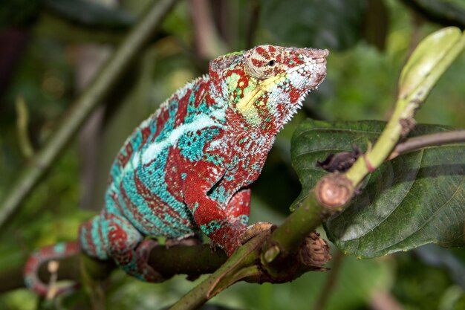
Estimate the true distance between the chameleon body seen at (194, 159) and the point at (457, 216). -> Approx. 150 millimetres
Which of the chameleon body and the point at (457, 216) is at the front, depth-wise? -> The point at (457, 216)
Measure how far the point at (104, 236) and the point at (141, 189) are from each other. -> Approx. 50 millimetres
